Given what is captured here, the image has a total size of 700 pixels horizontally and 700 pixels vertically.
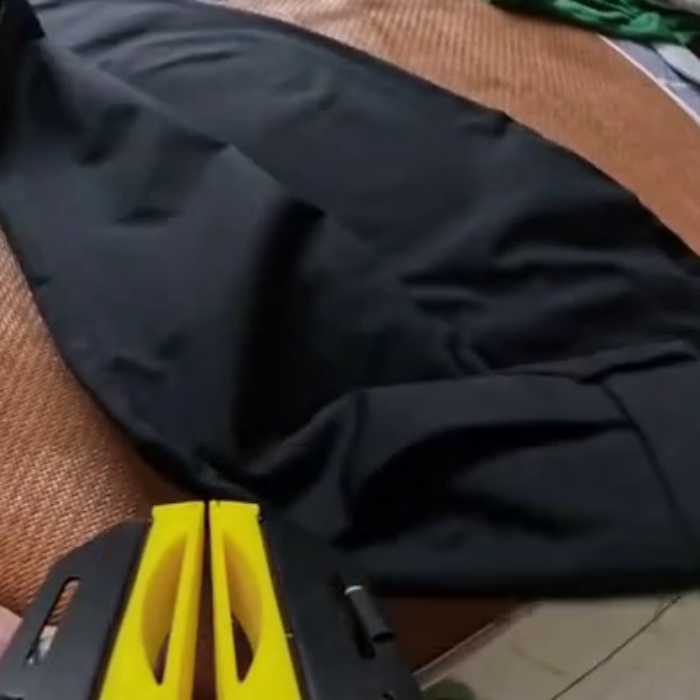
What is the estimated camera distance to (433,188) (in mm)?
572

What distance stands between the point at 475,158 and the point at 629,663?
1.235 meters

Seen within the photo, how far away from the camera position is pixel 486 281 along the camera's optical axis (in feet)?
1.647

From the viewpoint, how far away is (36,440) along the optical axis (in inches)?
14.00

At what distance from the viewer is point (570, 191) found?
1.949 feet

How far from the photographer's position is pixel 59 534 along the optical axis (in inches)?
12.56

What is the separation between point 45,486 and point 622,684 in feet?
4.599

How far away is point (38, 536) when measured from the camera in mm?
315

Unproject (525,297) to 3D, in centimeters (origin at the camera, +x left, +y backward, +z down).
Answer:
(-17.2, -49.6, -5.8)

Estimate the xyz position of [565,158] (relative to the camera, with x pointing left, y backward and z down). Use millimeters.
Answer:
(-289, -652, -268)

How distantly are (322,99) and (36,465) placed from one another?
557 millimetres

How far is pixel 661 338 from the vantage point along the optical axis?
505mm

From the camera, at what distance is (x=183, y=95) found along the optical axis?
623 millimetres

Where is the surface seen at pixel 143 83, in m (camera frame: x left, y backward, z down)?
(0.254, -0.634, -0.390)

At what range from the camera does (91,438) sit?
1.193ft
